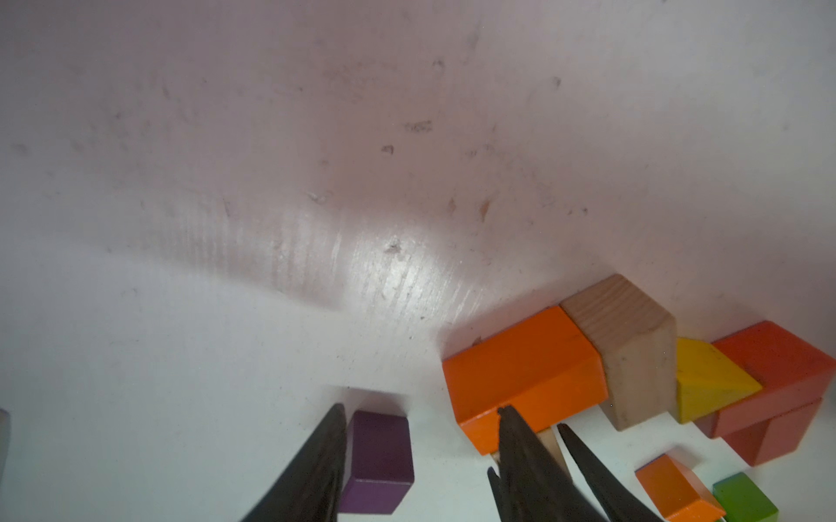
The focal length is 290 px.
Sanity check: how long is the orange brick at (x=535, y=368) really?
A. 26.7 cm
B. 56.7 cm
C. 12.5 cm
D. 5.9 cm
D
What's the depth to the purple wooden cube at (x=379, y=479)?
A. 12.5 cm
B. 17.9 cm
A
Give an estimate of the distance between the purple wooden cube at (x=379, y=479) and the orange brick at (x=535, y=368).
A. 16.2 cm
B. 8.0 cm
B
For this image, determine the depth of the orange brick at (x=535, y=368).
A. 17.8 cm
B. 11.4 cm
B
